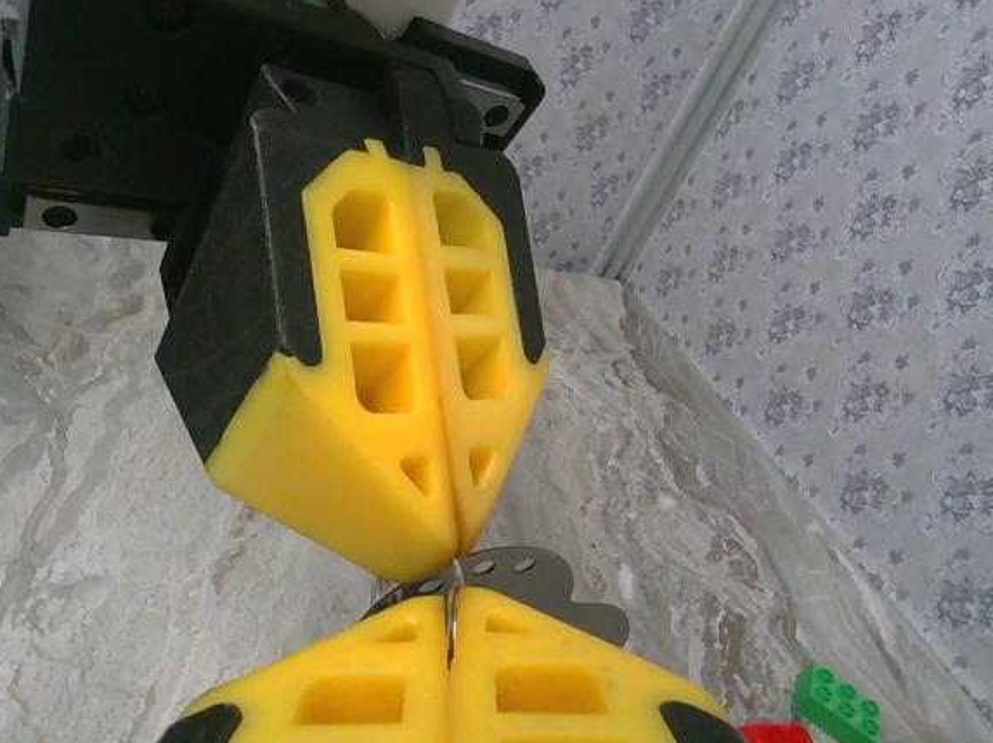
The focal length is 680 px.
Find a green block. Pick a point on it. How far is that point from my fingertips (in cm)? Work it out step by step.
Where the fingertips would meet: at (448, 629), depth: about 9.3 cm
Green block: at (825, 700), depth: about 43.8 cm
Forward = object depth - fingertip depth = 43.8 - 9.3 = 34.5 cm
Right of the fingertips: about 25.1 cm
Down from the fingertips: about 17.9 cm
Distance = sqrt(forward^2 + right^2 + down^2) = sqrt(34.5^2 + 25.1^2 + 17.9^2) = 46.3 cm
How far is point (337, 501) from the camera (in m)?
0.100
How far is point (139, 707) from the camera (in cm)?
31.8
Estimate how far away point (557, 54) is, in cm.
72.8
